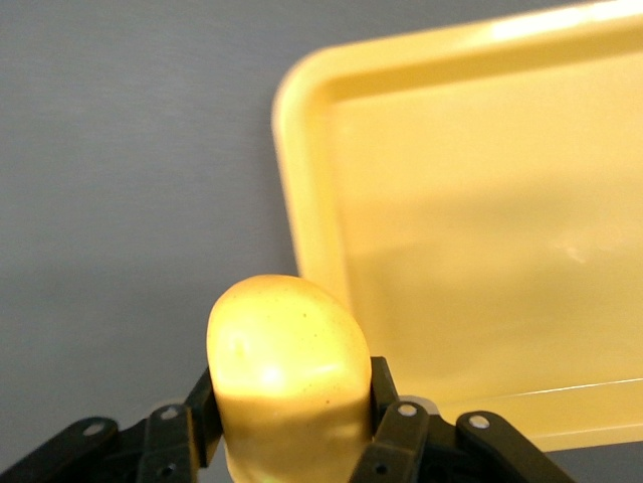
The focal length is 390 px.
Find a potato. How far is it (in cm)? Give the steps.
Pixel: (288, 359)
Opposite edges: (212, 378), (370, 378)
Size in the image = 370 − 212 = 158 px
True size ≈ 5.3 cm
Distance from the camera = focal length × true size ÷ size in the image = 390 × 5.3 ÷ 158 = 13.1 cm
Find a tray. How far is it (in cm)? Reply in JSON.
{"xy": [460, 163], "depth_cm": 24.1}
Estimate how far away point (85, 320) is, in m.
0.27
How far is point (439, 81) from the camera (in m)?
0.23
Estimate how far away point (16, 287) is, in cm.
26.6
